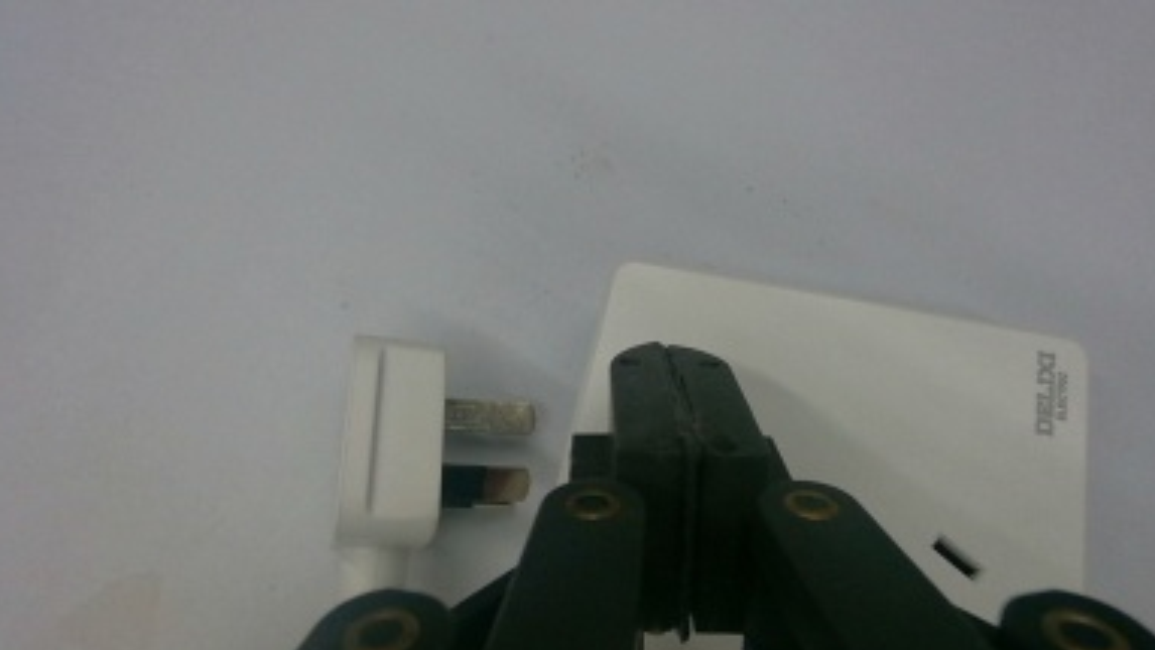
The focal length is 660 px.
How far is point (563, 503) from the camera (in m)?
0.072
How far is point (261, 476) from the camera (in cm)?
14.4
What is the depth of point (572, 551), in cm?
6.5
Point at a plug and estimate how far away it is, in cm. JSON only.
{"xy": [400, 485], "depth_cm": 10.5}
